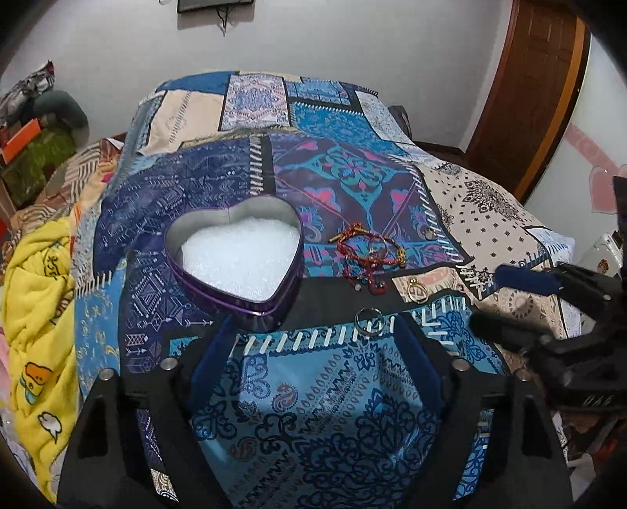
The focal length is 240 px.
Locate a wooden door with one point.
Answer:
[537,78]

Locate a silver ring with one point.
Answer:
(368, 315)

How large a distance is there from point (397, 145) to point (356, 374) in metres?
0.574

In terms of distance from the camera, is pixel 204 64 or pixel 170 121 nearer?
pixel 170 121

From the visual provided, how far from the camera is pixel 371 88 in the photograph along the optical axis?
1282mm

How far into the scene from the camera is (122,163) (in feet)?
0.926

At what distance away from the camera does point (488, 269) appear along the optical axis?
203mm

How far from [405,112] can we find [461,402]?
5.614 ft

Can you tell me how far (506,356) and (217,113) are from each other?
67.6 cm

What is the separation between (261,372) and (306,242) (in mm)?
117

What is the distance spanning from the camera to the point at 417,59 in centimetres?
112.3

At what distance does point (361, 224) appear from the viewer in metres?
0.235

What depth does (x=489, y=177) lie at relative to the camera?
60.27 inches

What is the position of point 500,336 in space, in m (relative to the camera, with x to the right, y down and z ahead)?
(0.100, 0.045, 0.095)

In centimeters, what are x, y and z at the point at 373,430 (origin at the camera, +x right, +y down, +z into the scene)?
(3.4, 10.2, 10.8)

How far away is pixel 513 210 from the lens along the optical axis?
261 millimetres

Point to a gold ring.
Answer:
[416,292]

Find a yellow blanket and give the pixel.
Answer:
(35, 298)

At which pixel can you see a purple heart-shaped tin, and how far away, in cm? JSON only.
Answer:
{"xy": [235, 255], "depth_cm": 15.5}

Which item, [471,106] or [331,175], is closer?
[331,175]

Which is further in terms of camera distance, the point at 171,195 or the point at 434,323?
the point at 171,195

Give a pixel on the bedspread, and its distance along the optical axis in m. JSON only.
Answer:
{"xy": [333, 411], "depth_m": 0.114}

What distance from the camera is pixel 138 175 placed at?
0.221 meters
